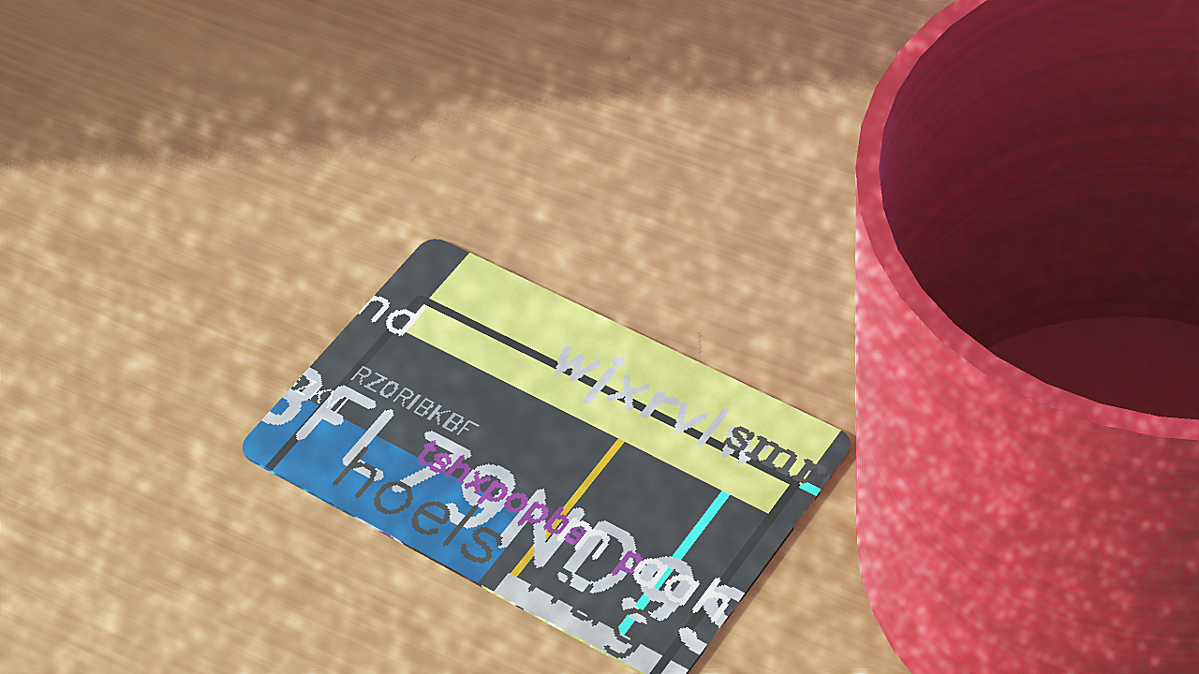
What's the depth of point [125, 569] in this frame?
1. 76.4 centimeters
2. 20.0 centimeters
3. 10.3 centimeters
4. 39.1 centimeters
4
Find the depth of the card seen at [551, 456].
1. 39.7 centimeters
2. 80.0 centimeters
1
So how far is the card seen at [551, 456] from point [766, 424]?
1. 2.5 centimeters
2. 3.5 centimeters
2
Work out how far point [563, 637] is from the camera's viewpoint.
1. 20.7 centimeters
2. 11.4 centimeters
3. 37.7 centimeters
4. 6.3 centimeters
3
Estimate the distance from the camera to point [1148, 221].
1. 110.1 centimeters
2. 187.0 centimeters
3. 38.2 centimeters
4. 64.9 centimeters
3
Tell which is farther away: point [1131, 176] or point [498, 204].
1. point [498, 204]
2. point [1131, 176]
1
Tell me how far into the scene point [766, 424] sits, measured from the camera.
1. 11.4 centimeters
2. 21.3 centimeters
3. 74.1 centimeters
4. 39.7 centimeters
4
